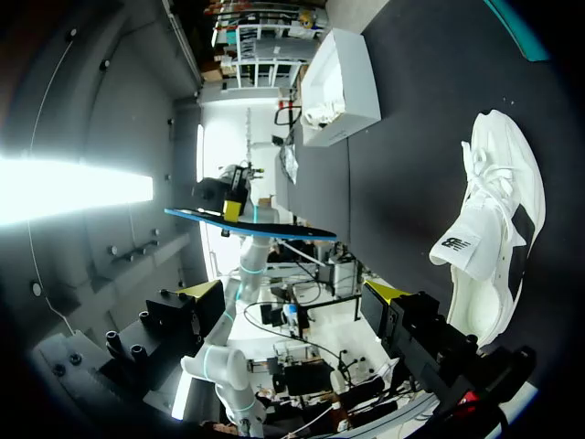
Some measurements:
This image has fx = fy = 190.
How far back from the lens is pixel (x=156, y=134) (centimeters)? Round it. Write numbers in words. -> three hundred twenty-eight centimetres
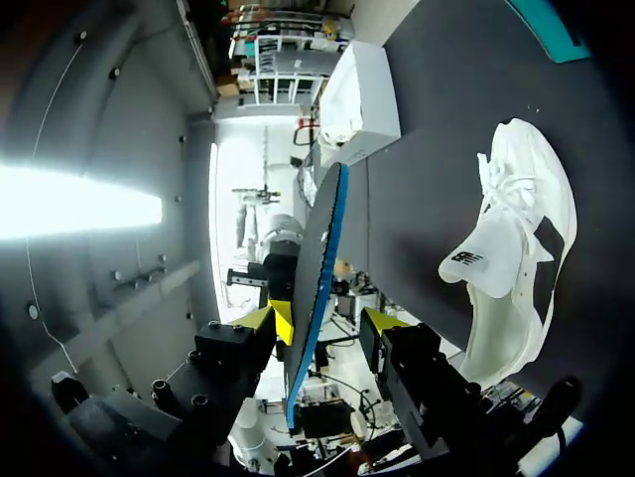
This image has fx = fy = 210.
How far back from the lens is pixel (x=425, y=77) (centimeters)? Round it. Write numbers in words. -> twenty-nine centimetres
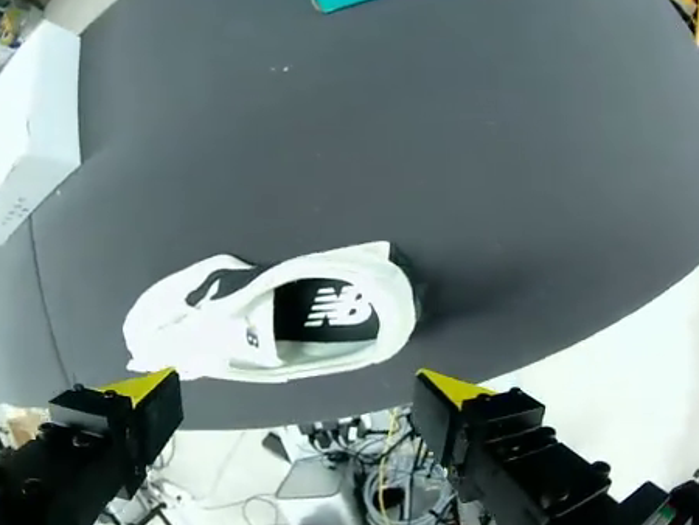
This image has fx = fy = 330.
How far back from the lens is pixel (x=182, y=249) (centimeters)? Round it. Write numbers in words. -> thirty-two centimetres
